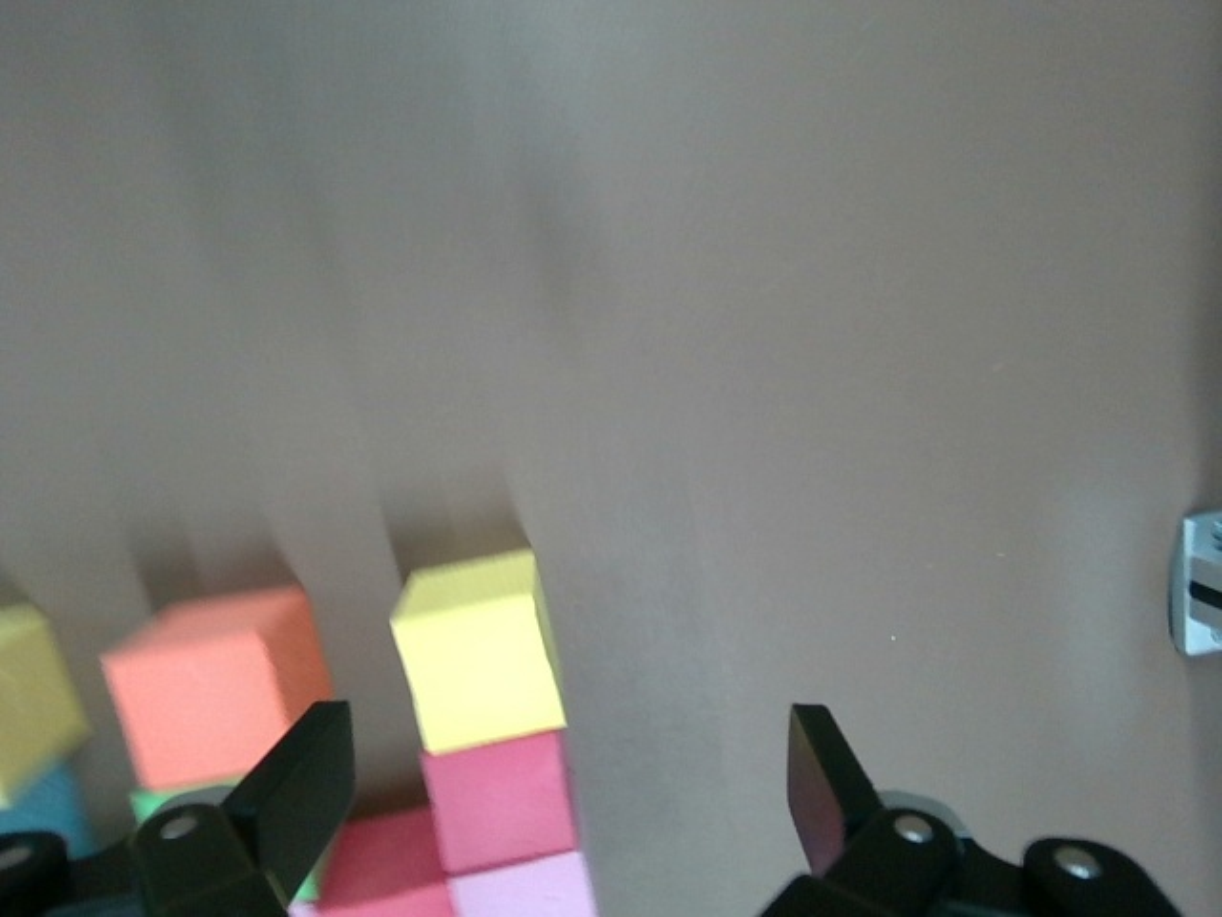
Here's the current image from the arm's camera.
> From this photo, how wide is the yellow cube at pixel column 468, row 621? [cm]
5.9 centimetres
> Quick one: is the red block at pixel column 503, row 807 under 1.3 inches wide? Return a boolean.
false
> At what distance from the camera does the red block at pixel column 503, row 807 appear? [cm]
31.1 centimetres
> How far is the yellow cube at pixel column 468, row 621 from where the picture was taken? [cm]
29.8 centimetres
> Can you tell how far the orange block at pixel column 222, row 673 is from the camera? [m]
0.301 metres
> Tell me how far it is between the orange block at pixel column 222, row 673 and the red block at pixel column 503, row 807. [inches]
5.1 inches
